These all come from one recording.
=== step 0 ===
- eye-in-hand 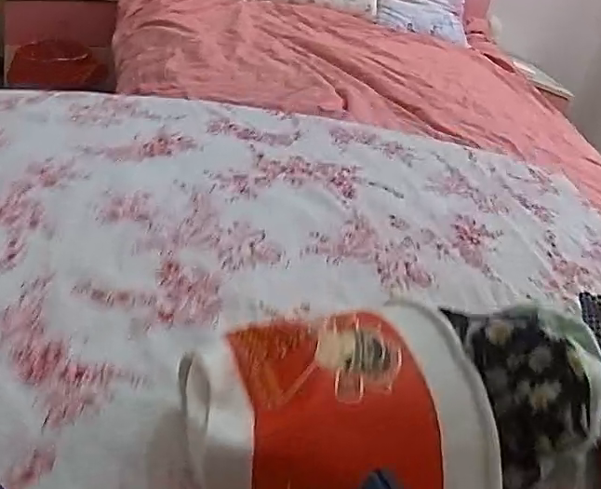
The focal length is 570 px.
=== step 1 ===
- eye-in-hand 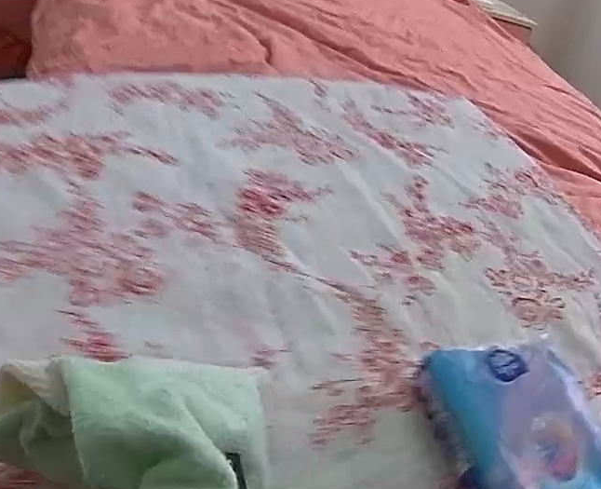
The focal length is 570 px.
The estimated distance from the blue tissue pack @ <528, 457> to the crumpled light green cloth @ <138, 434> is 0.11 m.
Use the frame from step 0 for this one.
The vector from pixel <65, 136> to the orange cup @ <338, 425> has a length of 0.25 m.
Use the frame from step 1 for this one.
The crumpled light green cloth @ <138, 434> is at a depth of 0.10 m.
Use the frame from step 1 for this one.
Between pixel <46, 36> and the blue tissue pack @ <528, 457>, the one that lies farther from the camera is pixel <46, 36>.
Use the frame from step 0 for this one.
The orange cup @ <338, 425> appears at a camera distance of 0.15 m.
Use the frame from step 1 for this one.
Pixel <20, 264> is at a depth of 0.19 m.
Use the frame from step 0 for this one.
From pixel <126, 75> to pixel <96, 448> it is 1.26 m.
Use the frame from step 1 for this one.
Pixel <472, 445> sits 0.15 m from the camera.
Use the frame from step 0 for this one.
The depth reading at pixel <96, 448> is 0.16 m.
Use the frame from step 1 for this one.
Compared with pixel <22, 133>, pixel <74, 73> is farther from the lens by 0.70 m.
